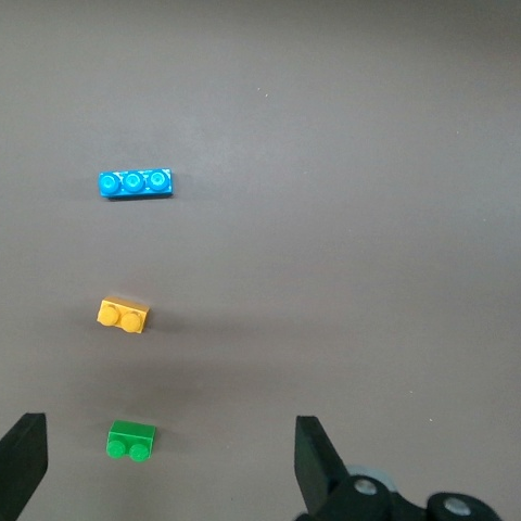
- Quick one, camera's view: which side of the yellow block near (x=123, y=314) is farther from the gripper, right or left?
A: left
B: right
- A
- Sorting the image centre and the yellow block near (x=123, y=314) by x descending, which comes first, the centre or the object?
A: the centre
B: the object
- A
